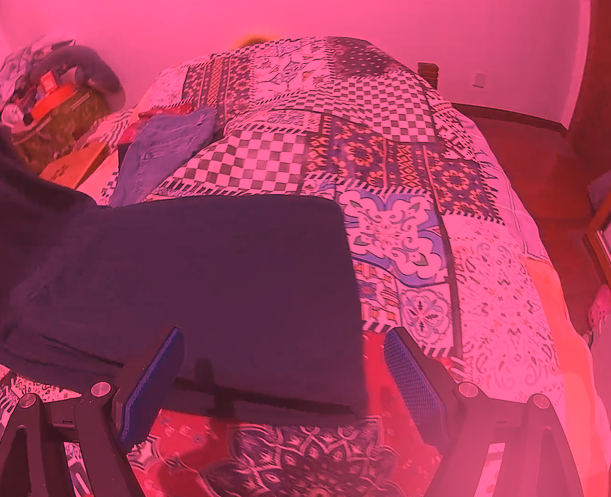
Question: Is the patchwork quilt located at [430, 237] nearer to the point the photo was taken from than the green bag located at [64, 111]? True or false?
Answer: True.

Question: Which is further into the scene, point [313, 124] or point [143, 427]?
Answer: It would be point [313, 124].

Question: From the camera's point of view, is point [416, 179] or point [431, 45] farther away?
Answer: Point [431, 45] is more distant.

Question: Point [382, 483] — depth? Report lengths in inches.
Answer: The depth is 4.9 inches.

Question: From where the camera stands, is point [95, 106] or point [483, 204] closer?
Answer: Point [483, 204] is closer to the camera.

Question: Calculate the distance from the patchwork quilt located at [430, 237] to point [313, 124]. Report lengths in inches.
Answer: Looks like 8.8 inches.

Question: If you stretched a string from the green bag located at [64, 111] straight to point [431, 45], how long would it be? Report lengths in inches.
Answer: approx 78.5 inches

